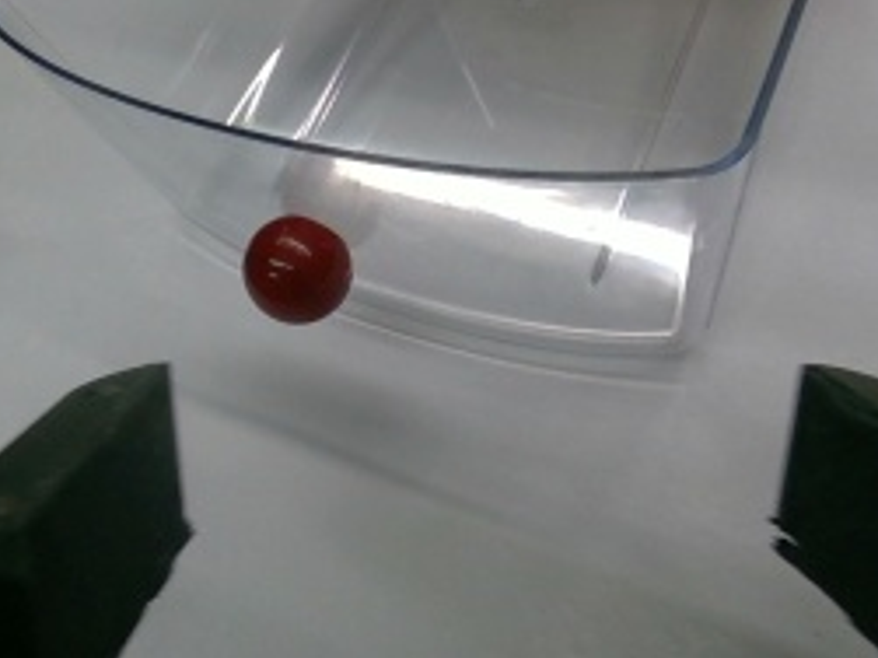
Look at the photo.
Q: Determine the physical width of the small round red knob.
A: 0.7 inches
